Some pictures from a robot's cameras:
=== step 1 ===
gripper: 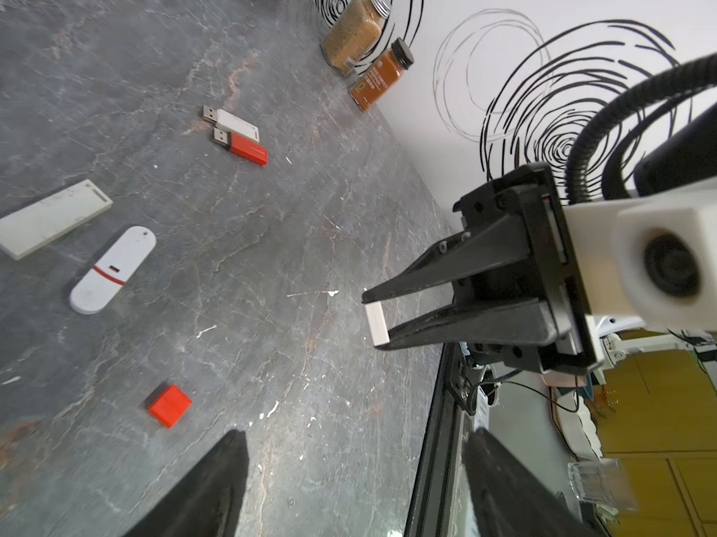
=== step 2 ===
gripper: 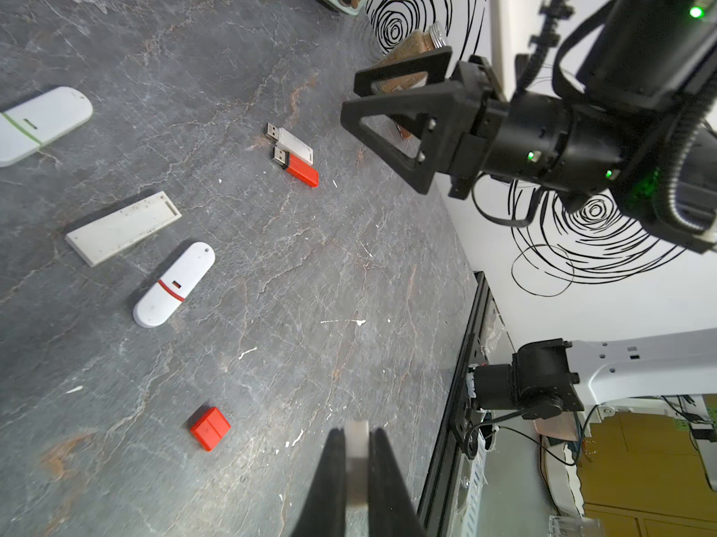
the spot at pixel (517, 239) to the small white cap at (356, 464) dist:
69.2 cm.
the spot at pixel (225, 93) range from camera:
25.6 cm.
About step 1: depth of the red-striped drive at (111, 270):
17.6 cm.
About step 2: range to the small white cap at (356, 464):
7.9 cm.
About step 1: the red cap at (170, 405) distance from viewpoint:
17.4 cm.
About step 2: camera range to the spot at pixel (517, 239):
66.6 cm.
